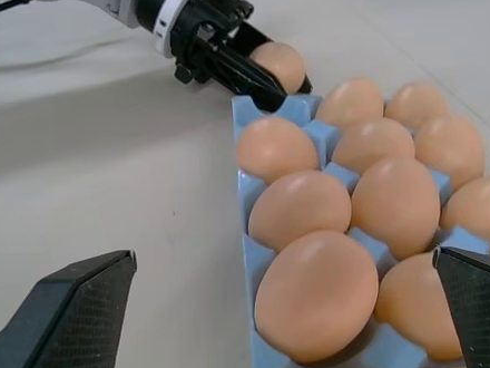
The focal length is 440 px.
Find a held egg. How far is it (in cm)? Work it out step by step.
Location: (277, 63)
Edge pixels: (264, 45), (302, 81)
Span in pixels = √((302 - 264)² + (81 - 45)²) = 52 px
Real span ≈ 3.8 cm
Depth = focal length · real span / span in pixels = 440 · 3.8 / 52 = 32.2 cm
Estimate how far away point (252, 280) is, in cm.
17.3
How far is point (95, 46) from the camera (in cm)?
38.2
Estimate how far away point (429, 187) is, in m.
0.20
